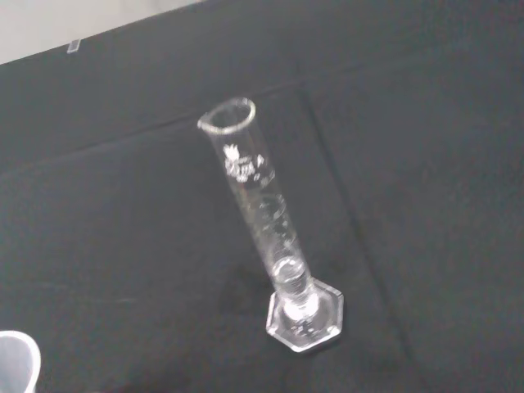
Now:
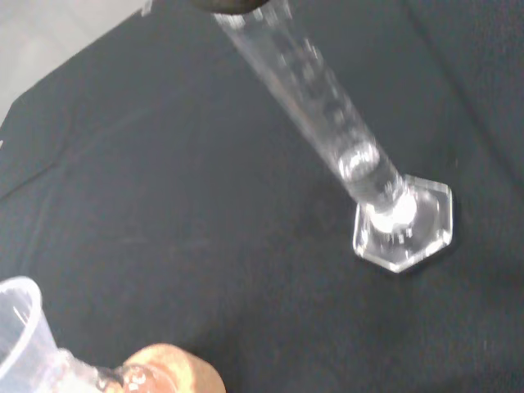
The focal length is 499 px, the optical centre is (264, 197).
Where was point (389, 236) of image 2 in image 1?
[296, 323]
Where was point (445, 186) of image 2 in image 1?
[339, 292]
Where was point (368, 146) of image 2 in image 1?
[297, 258]
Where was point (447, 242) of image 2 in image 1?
[336, 335]
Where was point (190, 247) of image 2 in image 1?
[117, 303]
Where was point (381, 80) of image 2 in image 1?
[297, 191]
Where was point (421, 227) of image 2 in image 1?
[319, 320]
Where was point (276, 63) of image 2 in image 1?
[257, 207]
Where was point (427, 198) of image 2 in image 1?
[325, 298]
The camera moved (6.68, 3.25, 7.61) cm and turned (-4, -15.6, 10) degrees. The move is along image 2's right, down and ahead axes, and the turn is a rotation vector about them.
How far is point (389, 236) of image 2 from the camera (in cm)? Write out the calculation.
Same point in image 1: (296, 323)
Lens distortion: small
With the camera's turn undone = (296, 323) rotated by (4, 15.6, -10) degrees = (456, 273)
Shift in x = 456 - 389 = 67 px
Pixels from centre = 456 - 264 = 192 px
Depth = (focal length * move right - pixels from centre * move ahead) / shift = (499 * 6.68 - 192 * 7.61) / 67 = (3333.32 - 1461.12) / 67 = 1872.2 / 67 = 27.9 cm
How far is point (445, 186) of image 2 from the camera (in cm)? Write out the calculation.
Same point in image 1: (339, 292)
Lens distortion: small
With the camera's turn undone = (339, 292) rotated by (4, 15.6, -10) degrees = (500, 235)
Shift in x = 500 - 445 = 55 px
Pixels from centre = 500 - 264 = 236 px
Depth = (focal length * move right - pixels from centre * move ahead) / shift = (499 * 6.68 - 236 * 7.61) / 55 = (3333.32 - 1795.96) / 55 = 1537.36 / 55 = 28.0 cm
